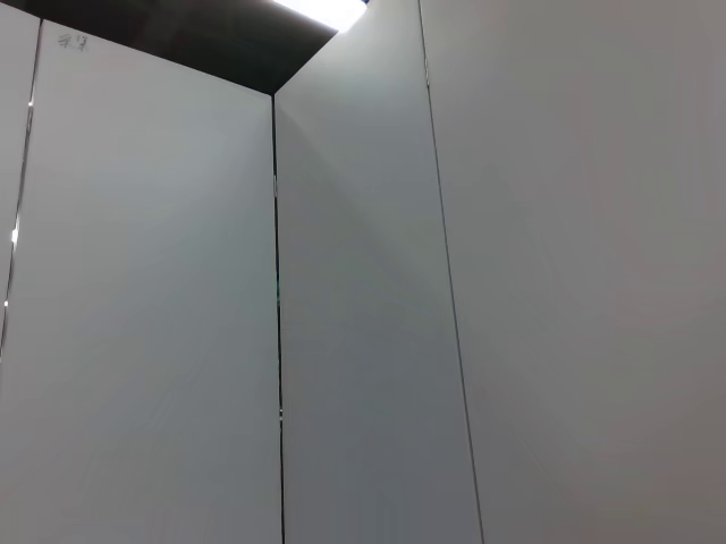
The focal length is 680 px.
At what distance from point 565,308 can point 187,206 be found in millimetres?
671

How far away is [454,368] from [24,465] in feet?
1.787

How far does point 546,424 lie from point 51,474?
2.022 ft

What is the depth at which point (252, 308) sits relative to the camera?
1122 mm

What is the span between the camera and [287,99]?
49.13 inches

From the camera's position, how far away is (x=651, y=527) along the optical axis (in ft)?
1.861

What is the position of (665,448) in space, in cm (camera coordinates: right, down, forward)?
(24.0, 14.2, 56.6)

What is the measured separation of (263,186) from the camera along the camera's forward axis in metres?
1.212

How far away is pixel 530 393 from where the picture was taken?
2.265ft

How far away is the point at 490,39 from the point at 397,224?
0.258 metres

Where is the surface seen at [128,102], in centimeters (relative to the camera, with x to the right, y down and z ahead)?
(-38.5, -27.3, 110.3)

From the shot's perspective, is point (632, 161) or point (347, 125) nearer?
point (632, 161)

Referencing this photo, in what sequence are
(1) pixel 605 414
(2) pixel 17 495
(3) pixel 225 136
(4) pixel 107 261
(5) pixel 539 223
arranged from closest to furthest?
(1) pixel 605 414 → (5) pixel 539 223 → (2) pixel 17 495 → (4) pixel 107 261 → (3) pixel 225 136

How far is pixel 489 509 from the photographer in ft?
2.372

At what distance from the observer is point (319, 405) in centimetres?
102.4

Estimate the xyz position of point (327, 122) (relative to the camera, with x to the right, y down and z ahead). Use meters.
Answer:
(-0.070, -0.244, 1.111)

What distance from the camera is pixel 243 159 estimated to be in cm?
120.6

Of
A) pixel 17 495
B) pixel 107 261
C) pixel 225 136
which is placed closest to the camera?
pixel 17 495

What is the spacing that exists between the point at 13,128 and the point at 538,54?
72.8 centimetres

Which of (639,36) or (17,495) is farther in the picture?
(17,495)

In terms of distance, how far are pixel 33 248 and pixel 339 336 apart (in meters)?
0.437

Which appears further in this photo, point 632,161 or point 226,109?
point 226,109

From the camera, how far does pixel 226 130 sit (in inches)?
47.37
